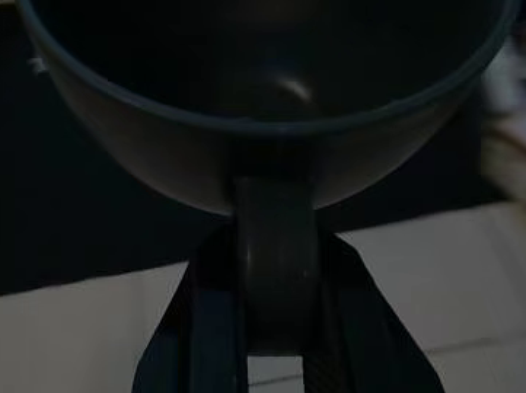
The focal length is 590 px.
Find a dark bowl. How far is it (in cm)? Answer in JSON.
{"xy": [267, 3], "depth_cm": 16.0}
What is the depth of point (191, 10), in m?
0.16
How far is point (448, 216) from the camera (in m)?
0.86
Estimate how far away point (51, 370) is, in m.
0.81
